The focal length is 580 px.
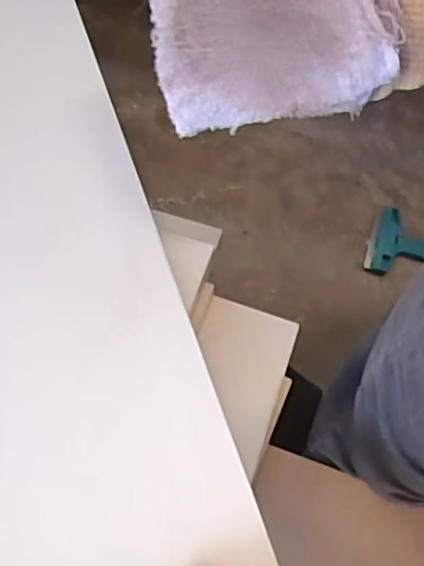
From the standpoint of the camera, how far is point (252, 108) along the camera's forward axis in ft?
1.216

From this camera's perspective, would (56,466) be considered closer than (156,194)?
Yes

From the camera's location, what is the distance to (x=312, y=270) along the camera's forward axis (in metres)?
0.713

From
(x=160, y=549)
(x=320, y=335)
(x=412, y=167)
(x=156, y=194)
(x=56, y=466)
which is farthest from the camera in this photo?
(x=412, y=167)

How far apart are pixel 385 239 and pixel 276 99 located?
0.407 meters

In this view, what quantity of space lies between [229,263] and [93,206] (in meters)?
0.256

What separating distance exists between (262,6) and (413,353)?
22.6 centimetres

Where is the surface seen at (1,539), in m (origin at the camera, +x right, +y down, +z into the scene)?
(-0.136, 0.165, 0.376)

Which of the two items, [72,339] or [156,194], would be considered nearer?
[72,339]

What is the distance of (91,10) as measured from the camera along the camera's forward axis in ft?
3.015

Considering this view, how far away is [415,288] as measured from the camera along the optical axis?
0.314 meters

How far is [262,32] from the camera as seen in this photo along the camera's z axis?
1.194 feet

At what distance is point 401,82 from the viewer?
0.381 meters

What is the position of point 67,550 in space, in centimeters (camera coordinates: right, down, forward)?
(-9.1, 16.6, 36.7)

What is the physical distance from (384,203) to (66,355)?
496 mm

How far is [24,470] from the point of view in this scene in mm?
404

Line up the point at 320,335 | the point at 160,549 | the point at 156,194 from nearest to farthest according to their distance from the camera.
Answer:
1. the point at 160,549
2. the point at 320,335
3. the point at 156,194

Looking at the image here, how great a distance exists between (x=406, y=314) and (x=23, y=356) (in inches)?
11.31

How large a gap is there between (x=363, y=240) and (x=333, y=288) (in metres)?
0.089

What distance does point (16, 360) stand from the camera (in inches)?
17.88

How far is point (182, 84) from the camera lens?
0.372m

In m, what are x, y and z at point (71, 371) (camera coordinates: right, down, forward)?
(-0.105, 0.065, 0.433)

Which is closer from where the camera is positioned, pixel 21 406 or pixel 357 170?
pixel 21 406
